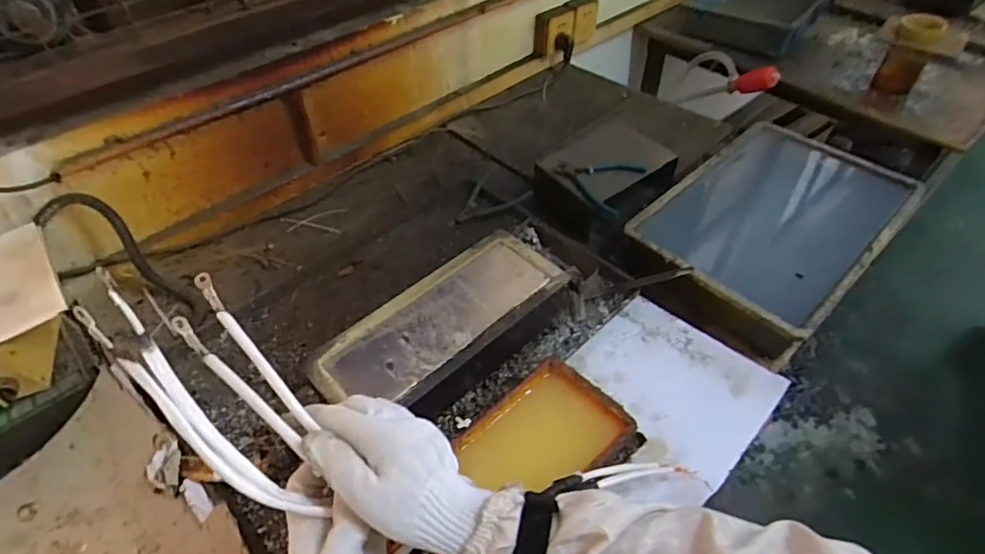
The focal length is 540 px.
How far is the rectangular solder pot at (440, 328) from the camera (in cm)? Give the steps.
Edge pixels: (328, 401), (543, 255)
True size ≈ 35.1 cm
Apparent size = sqrt((543 - 328)^2 + (401 - 255)^2) = 260 px
Distance = focal length * true size / apparent size = 540 * 35.1 / 260 = 72.9 cm
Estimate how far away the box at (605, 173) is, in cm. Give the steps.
Edge pixels: (548, 213), (660, 143)
True size ≈ 23.7 cm
Apparent size = sqrt((660 - 548)^2 + (213 - 143)^2) = 132 px
Distance = focal length * true size / apparent size = 540 * 23.7 / 132 = 97.0 cm
